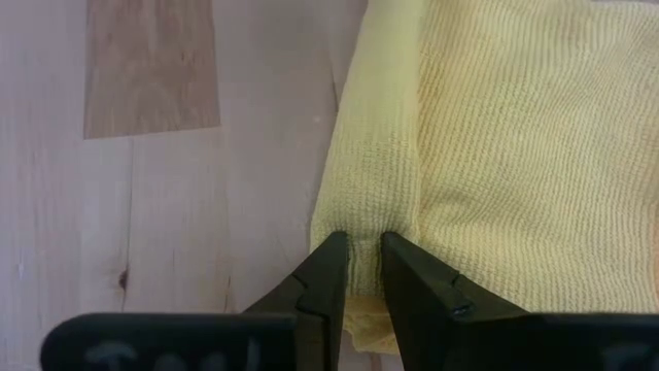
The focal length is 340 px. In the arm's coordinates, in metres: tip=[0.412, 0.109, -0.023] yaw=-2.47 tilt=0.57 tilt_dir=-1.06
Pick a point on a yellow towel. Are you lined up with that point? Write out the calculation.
Yellow towel: pixel (492, 160)
Spot straight below the gripper: (360, 243)
Error right in the picture ≈ 0.047 m
Error up in the picture ≈ 0.029 m
Picture right, in the arm's axes = (cos(yaw), sin(yaw)) = (cos(-2.47), sin(-2.47)) = (-0.783, -0.622)
Picture up, in the arm's axes = (-sin(yaw), cos(yaw)) = (0.622, -0.783)
Move = error right × picture right + error up × picture up = 0.047 × (-0.783, -0.622) + 0.029 × (0.622, -0.783) = (-0.019, -0.052) m
Target = tip + move = (0.412, 0.109) + (-0.019, -0.052) = (0.393, 0.057) m
Length of the move = √((-0.019)² + (-0.052)²) = 0.055 m
Lined up (within 0.02 m)? 0.055 ≥ 0.02, so no
